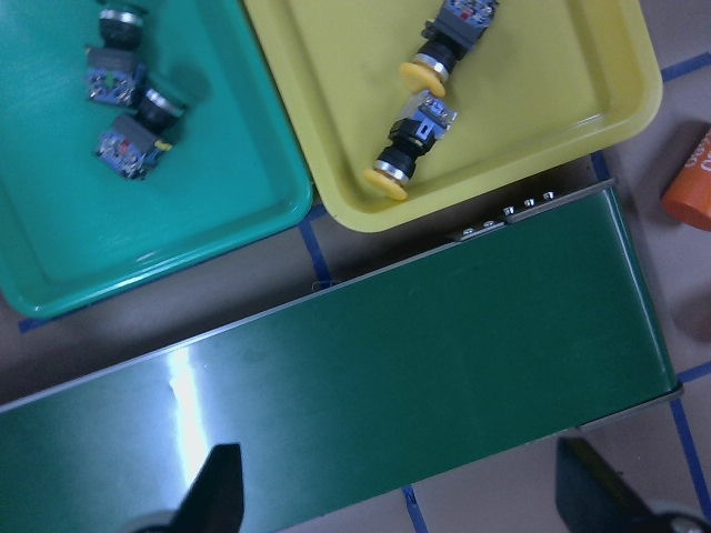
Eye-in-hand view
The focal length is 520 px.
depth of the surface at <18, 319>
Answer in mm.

421

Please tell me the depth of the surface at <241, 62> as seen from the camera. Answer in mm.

386

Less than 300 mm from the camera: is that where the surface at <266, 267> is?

no

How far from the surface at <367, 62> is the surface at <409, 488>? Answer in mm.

350

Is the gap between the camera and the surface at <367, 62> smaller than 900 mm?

yes

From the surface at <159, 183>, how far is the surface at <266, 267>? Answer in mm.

106

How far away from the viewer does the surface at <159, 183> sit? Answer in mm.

408

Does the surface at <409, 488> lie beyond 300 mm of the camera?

yes

